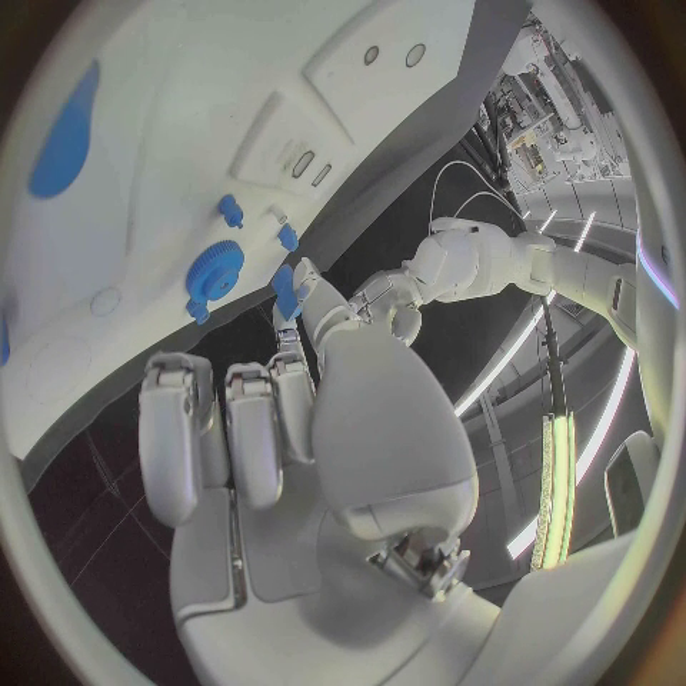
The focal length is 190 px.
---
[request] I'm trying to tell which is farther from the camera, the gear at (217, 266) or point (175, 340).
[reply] Comparing how far the gear at (217, 266) and point (175, 340) are from the camera, the farther is point (175, 340).
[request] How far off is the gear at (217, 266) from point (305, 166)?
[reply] From point (305, 166) to the gear at (217, 266) it is 10.3 cm.
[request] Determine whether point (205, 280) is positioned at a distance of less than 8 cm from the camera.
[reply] no
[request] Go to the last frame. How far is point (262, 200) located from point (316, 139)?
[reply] The distance separating point (262, 200) and point (316, 139) is roughly 6.3 cm.
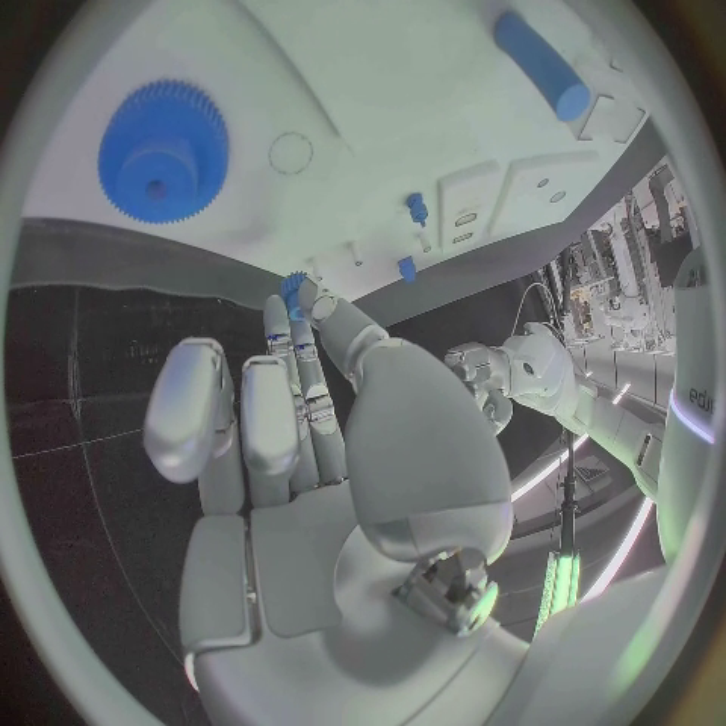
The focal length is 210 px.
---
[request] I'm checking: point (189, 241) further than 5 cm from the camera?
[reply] yes
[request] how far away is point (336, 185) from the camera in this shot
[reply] Seen from the camera, point (336, 185) lies at a depth of 11.4 cm.
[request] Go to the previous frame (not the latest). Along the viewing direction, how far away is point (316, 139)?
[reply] Measured from the camera, point (316, 139) is 11.8 cm away.
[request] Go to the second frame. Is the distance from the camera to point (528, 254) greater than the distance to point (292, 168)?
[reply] yes
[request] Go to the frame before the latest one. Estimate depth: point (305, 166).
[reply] Measured from the camera, point (305, 166) is 13.6 cm away.
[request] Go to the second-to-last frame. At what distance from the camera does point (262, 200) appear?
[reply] The range from the camera to point (262, 200) is 14.6 cm.
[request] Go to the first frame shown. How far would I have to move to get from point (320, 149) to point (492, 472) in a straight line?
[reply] In the real scene, point (320, 149) and point (492, 472) are separated by 318.5 cm, point to point.
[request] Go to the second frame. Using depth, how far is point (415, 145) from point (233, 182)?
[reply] Measured in 3D, the distance from point (415, 145) to point (233, 182) is 10.6 cm.
